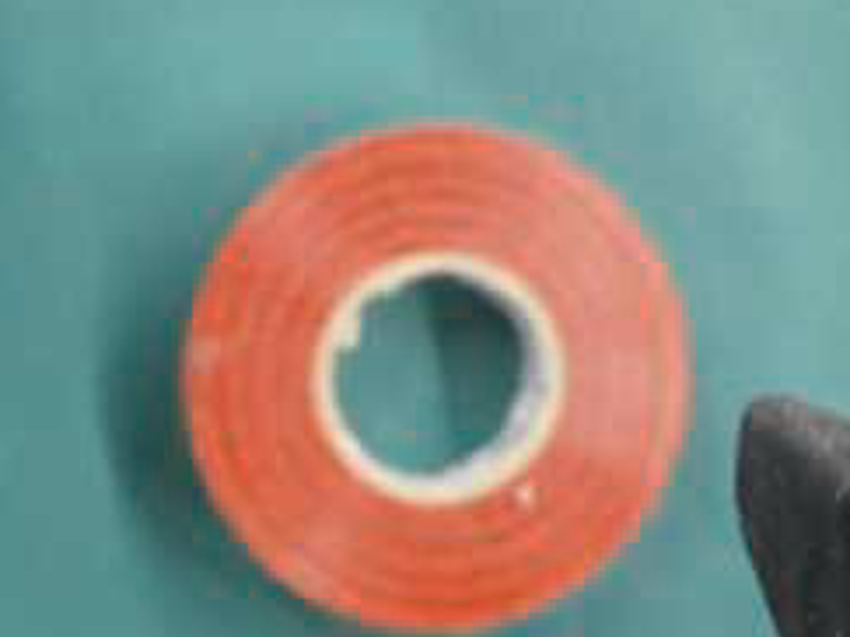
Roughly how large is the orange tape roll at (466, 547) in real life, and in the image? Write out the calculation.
Real span ~ 7.4 cm
Edge pixels: (435, 127), (435, 631)
Span in pixels = 631 - 127 = 504 px
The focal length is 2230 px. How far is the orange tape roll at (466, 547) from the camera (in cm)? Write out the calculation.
Distance from the camera = focal length * real span / span in pixels = 2230 * 7.4 / 504 = 32.7 cm
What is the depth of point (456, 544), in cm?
32.9
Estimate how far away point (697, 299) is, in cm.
35.1
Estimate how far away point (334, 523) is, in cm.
32.8
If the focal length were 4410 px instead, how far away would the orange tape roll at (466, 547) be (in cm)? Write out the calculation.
Distance from the camera = focal length * real span / span in pixels = 4410 * 7.4 / 504 = 64.8 cm
